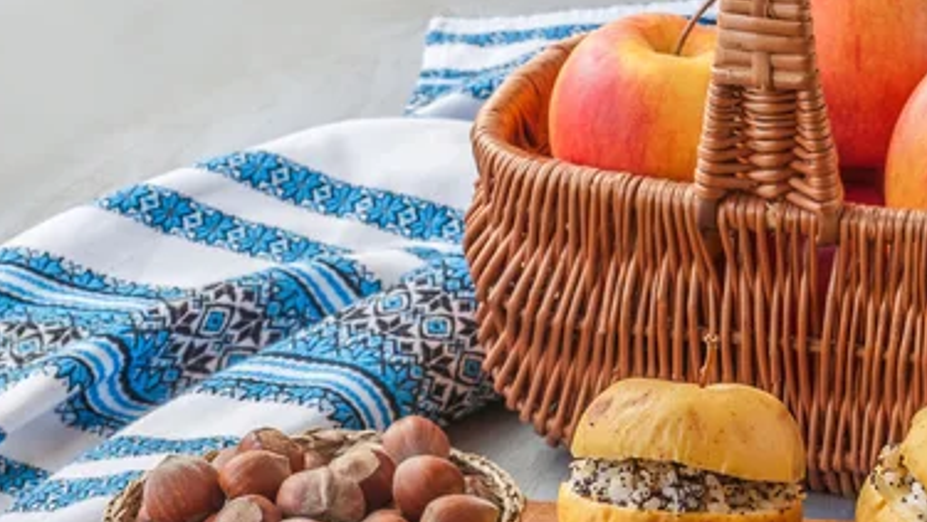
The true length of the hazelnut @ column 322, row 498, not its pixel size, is 2.6 cm.
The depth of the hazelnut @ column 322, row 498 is 96.4 cm.
